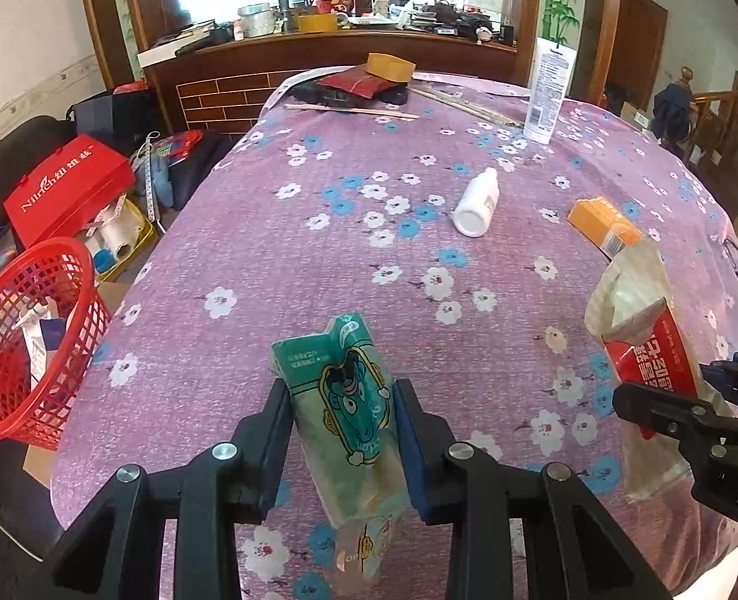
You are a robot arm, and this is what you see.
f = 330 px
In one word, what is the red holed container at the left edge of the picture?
Basket
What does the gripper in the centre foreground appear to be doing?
It is picking up or holding a green and white packet.
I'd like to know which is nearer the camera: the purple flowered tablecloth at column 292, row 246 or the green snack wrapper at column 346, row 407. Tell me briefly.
The green snack wrapper is closest.
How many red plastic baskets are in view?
One
